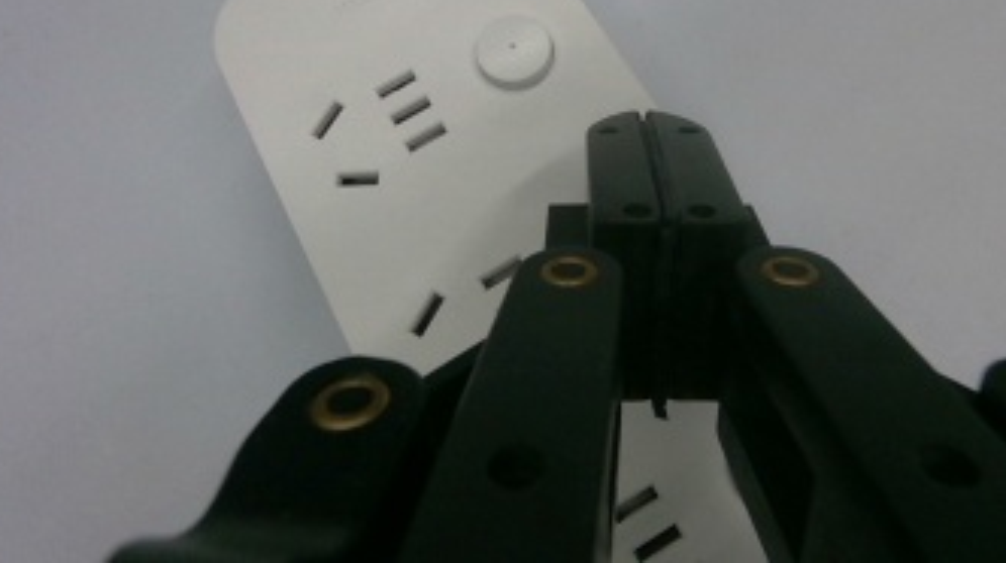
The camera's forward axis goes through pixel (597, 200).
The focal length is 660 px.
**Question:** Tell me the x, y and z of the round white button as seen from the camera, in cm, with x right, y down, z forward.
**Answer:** -1.6, -3.0, 12.6

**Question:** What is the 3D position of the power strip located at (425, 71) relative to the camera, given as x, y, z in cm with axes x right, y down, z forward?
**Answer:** -3.3, -2.5, 12.7

